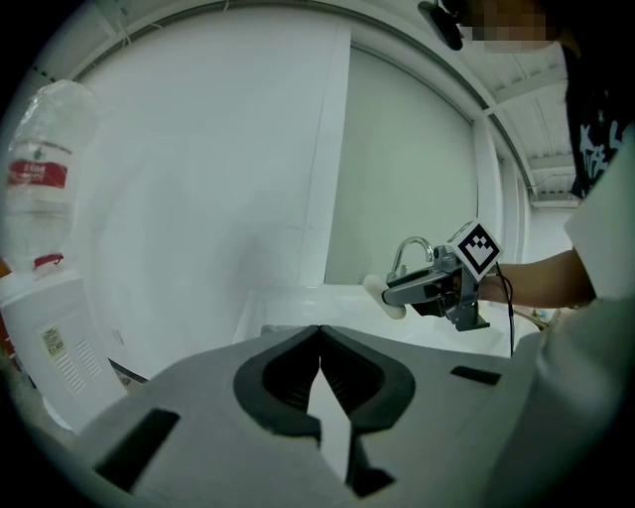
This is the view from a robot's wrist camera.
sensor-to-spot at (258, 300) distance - 0.415 meters
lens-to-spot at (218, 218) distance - 0.434 meters
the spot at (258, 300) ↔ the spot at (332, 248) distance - 0.381 meters
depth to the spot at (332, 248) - 0.661 meters
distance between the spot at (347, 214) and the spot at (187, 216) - 0.637 meters
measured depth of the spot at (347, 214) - 0.662 meters
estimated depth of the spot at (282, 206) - 0.473 meters
